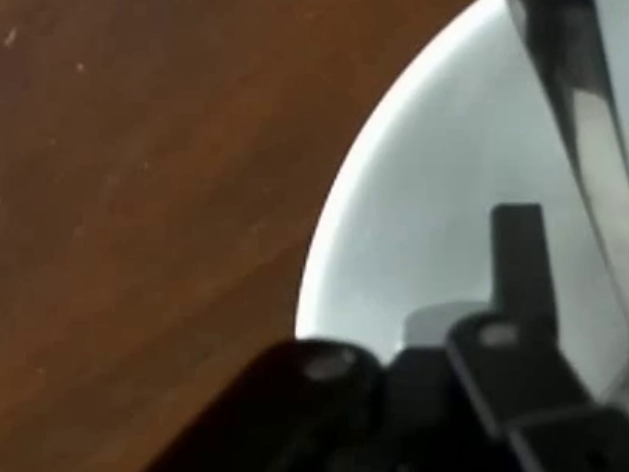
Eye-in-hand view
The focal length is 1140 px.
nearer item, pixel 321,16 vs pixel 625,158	pixel 625,158
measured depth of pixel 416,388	125 millimetres
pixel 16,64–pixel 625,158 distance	104 millimetres
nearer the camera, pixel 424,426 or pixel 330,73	pixel 424,426
